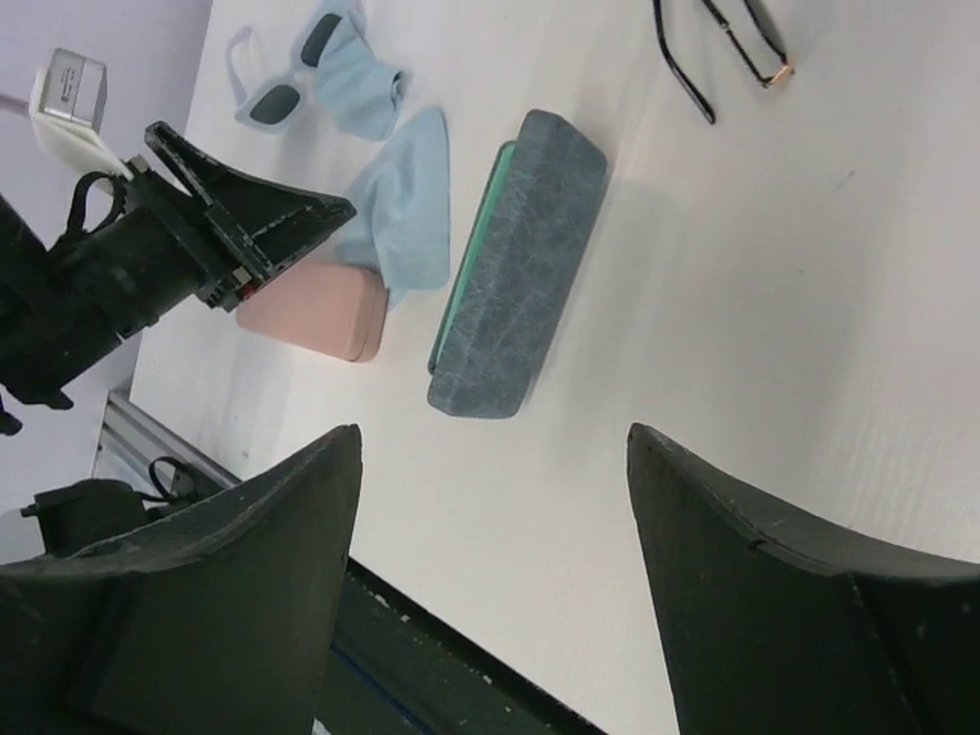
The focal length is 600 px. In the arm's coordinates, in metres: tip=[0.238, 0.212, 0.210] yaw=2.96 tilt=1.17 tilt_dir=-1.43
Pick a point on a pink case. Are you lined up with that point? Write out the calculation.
Pink case: at (325, 307)
Going straight down, the gripper lands at: (718, 443)
Offset right in the picture ≈ -0.278 m
Offset up in the picture ≈ 0.110 m
Picture right, in the arm's axes = (cos(yaw), sin(yaw)) = (cos(2.96), sin(2.96)) = (-0.984, 0.181)
Picture up, in the arm's axes = (-sin(yaw), cos(yaw)) = (-0.181, -0.984)
Move = offset right × picture right + offset up × picture up = -0.278 × (-0.984, 0.181) + 0.110 × (-0.181, -0.984) = (0.254, -0.159) m
New position = tip + move = (0.238, 0.212) + (0.254, -0.159) = (0.492, 0.053) m
Distance to move = √(0.254² + (-0.159)²) = 0.300 m
Lined up (within 0.02 m)? 0.300 ≥ 0.02, so no
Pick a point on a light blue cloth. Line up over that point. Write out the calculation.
Light blue cloth: at (395, 236)
Going straight down, the gripper lands at: (718, 443)
Offset right in the picture ≈ -0.221 m
Offset up in the picture ≈ 0.158 m
Picture right, in the arm's axes = (cos(yaw), sin(yaw)) = (cos(2.96), sin(2.96)) = (-0.984, 0.181)
Picture up, in the arm's axes = (-sin(yaw), cos(yaw)) = (-0.181, -0.984)
Move = offset right × picture right + offset up × picture up = -0.221 × (-0.984, 0.181) + 0.158 × (-0.181, -0.984) = (0.189, -0.195) m
New position = tip + move = (0.238, 0.212) + (0.189, -0.195) = (0.427, 0.017) m
Distance to move = √(0.189² + (-0.195)²) = 0.272 m
Lined up before the move (within 0.02 m)? 0.272 ≥ 0.02, so no
